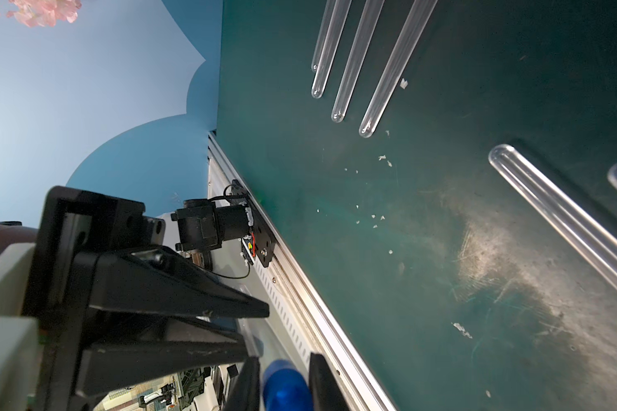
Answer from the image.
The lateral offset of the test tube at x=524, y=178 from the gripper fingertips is 14.8 cm to the right.
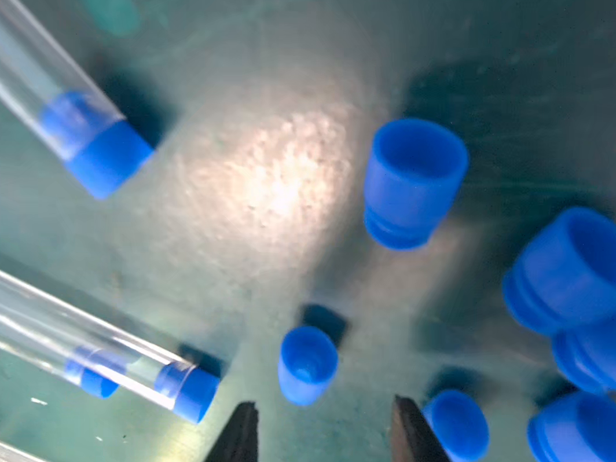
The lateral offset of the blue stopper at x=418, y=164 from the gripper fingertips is 1.4 cm to the right.
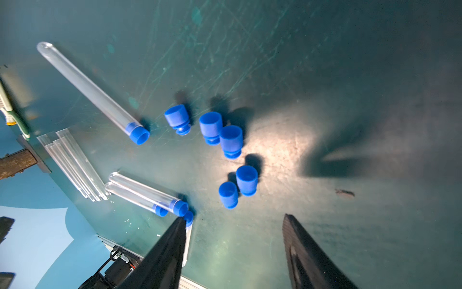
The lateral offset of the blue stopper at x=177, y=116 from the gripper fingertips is 4.1 cm to the left.
